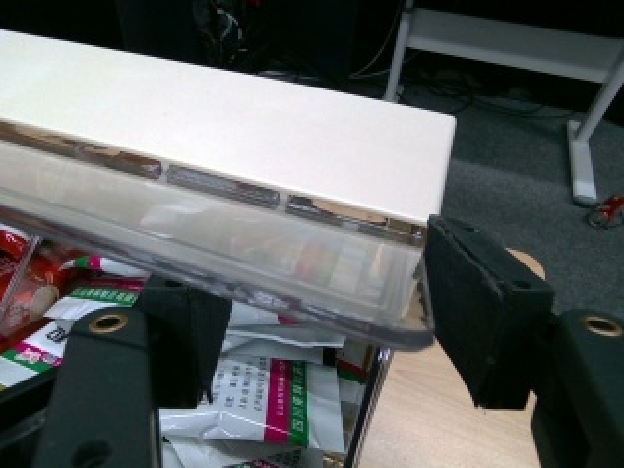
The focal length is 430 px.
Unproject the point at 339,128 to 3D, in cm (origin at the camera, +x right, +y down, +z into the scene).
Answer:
(1.0, -3.9, 15.7)

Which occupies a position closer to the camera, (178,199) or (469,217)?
(178,199)

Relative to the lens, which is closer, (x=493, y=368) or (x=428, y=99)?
(x=493, y=368)

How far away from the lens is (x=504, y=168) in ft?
5.10

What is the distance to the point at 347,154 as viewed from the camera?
0.478 feet

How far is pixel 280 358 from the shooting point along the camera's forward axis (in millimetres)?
158

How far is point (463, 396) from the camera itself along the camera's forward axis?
34.9cm

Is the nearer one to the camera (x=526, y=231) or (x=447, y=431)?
(x=447, y=431)

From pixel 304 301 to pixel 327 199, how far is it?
43 millimetres

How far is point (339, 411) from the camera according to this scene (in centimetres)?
14.3

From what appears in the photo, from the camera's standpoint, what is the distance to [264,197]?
0.13 meters

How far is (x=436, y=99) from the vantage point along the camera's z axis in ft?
6.08

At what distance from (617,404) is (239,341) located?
4.72 inches

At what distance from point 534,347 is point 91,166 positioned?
13.6cm

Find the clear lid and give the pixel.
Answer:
[174,229]

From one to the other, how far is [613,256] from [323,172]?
1.47 meters

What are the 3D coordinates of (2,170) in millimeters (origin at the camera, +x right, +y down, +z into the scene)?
(-92, -19, 121)

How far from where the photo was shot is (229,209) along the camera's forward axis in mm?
117
